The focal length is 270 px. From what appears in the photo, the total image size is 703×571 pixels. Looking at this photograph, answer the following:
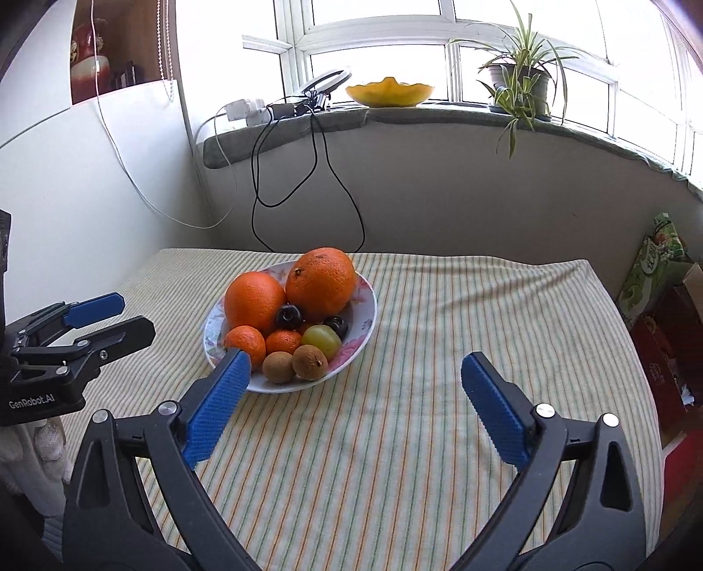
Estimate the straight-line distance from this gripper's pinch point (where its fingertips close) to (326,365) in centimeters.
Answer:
7.3

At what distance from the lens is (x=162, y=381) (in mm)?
222

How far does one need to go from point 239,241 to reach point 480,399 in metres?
0.709

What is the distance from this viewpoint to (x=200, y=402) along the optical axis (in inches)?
2.59

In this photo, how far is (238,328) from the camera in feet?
0.685

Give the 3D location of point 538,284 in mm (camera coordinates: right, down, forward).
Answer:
(227, 8, 277)

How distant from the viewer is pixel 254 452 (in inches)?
6.64

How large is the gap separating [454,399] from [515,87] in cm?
42.2

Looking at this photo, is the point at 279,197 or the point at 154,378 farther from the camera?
the point at 279,197

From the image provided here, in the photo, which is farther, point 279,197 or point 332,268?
point 279,197

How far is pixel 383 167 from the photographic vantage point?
1.612ft

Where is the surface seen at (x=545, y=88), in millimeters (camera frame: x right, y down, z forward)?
(330, -328, 286)

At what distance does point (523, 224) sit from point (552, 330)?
0.340 metres

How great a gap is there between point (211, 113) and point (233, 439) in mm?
772

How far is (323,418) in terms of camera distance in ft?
0.633

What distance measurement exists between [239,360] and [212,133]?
2.313 ft

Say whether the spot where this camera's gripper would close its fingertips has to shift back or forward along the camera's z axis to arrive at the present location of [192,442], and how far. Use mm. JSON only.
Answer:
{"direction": "back", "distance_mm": 75}

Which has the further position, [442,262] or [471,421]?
[442,262]

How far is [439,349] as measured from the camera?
0.238 meters

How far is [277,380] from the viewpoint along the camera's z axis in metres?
0.191

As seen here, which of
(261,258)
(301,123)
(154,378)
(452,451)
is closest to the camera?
(452,451)

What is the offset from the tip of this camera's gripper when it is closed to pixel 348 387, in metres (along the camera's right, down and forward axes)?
(-0.006, 0.056, 0.087)

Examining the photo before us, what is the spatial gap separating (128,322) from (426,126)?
19.89 inches

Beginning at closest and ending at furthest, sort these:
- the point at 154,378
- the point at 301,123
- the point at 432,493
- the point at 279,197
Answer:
the point at 432,493
the point at 154,378
the point at 301,123
the point at 279,197

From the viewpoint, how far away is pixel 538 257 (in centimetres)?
51.5

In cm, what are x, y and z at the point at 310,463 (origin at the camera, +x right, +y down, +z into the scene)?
(-3.1, 13.5, 16.2)

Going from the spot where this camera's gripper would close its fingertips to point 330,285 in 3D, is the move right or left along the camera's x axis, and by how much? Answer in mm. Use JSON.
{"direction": "left", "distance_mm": 22}
